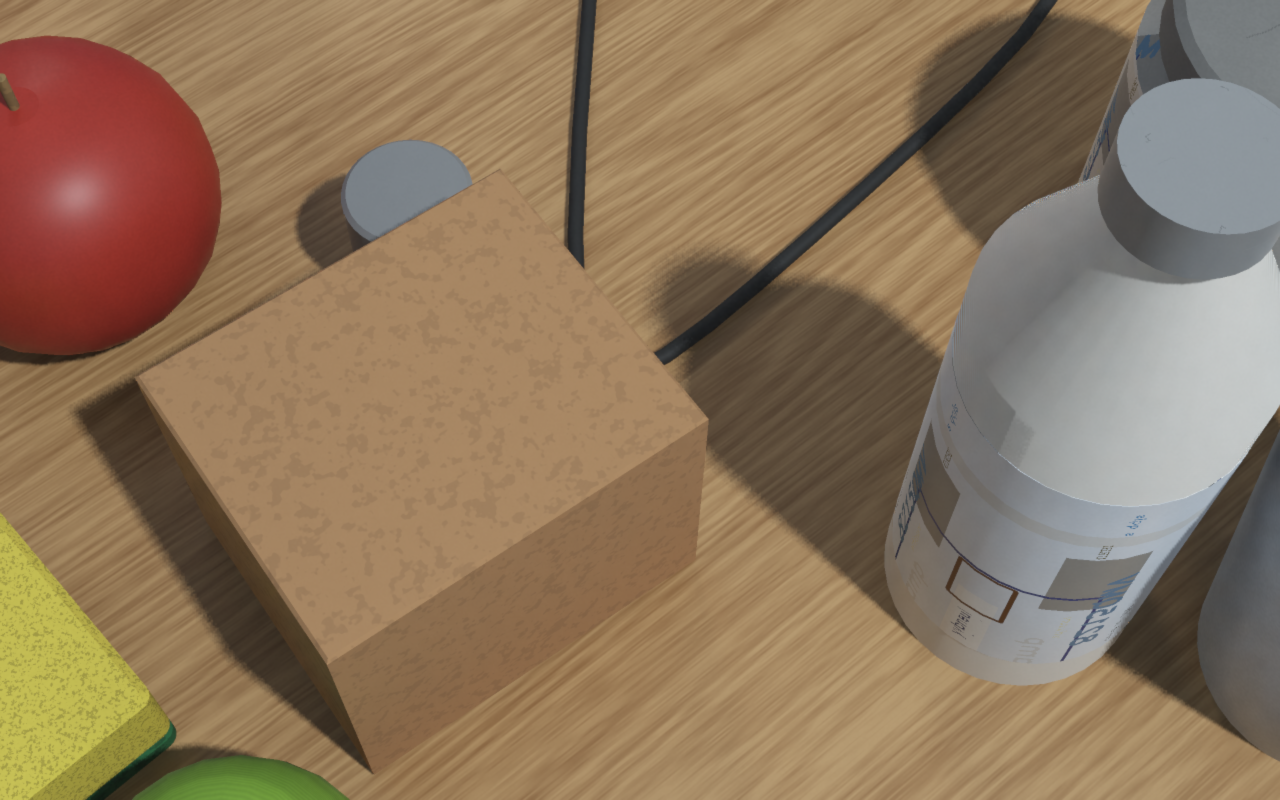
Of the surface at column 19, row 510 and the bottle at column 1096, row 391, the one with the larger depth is the surface at column 19, row 510.
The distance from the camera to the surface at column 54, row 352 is 42 centimetres.
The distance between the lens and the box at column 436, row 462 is 35 centimetres.
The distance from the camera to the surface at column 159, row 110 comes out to 41 centimetres.
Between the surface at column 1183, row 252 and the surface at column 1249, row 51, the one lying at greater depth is the surface at column 1249, row 51.
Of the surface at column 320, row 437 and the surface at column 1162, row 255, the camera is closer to the surface at column 1162, row 255.
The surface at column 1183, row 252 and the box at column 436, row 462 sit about 15 centimetres from each other.
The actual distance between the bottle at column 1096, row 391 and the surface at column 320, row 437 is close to 15 centimetres.
